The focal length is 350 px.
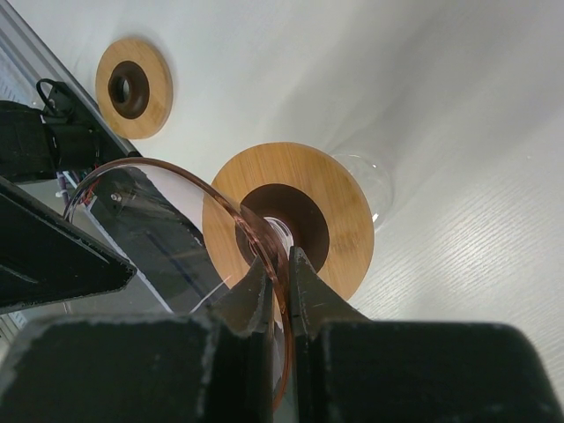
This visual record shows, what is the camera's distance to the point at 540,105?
269 mm

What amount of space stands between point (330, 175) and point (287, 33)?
8.22 inches

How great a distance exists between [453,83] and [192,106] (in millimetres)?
279

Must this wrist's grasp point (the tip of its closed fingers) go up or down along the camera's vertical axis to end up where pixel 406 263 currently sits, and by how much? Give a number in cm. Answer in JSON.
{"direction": "down", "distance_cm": 3.3}

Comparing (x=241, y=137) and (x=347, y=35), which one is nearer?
(x=347, y=35)

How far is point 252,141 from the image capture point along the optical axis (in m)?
0.383

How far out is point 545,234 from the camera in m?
0.286

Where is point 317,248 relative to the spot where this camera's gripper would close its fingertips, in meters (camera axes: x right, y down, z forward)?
(0.021, 0.005, 0.068)

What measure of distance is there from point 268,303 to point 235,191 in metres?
0.155

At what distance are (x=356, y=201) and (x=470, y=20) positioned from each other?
0.198 m

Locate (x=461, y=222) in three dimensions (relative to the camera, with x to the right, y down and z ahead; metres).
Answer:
(0.159, 0.008, 0.311)

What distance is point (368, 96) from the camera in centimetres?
32.2

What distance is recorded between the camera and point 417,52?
0.976ft

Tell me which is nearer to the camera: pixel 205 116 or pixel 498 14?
pixel 498 14

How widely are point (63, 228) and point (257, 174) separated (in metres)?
0.116

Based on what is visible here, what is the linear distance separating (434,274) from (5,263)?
1.060 ft

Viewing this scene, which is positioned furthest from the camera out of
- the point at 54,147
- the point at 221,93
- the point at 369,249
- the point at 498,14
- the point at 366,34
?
the point at 54,147

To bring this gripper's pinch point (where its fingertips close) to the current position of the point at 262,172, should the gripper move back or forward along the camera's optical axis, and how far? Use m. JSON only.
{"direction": "forward", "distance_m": 0.075}

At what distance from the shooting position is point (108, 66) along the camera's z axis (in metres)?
0.433

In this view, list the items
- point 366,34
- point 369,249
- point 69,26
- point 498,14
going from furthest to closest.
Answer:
point 69,26 > point 366,34 > point 498,14 > point 369,249

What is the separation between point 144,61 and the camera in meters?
0.411

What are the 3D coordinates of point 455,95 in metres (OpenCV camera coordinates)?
(0.145, -0.101, 0.292)

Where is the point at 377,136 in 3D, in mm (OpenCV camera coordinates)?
(87, -74, 326)

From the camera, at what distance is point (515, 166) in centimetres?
28.4

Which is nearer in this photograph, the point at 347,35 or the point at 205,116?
the point at 347,35

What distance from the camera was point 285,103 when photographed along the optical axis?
0.358 m

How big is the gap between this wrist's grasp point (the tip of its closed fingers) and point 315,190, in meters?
0.073
